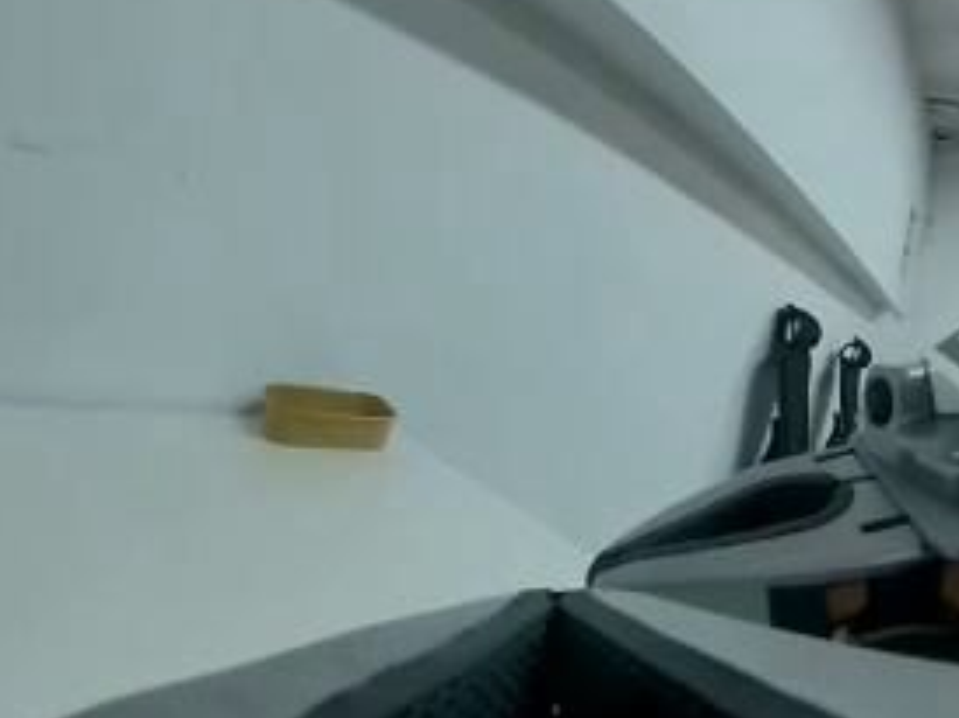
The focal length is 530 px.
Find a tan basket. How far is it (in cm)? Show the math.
Pixel: (302, 418)
Edges: (262, 414), (395, 423)
Span in the image = √((395 - 262)² + (423 - 414)²) = 133 px
Real span ≈ 16.6 cm
Depth = focal length · real span / span in the image = 530 · 16.6 / 133 = 66.2 cm
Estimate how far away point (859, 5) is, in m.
1.864
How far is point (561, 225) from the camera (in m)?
1.058
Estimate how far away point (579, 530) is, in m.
1.330
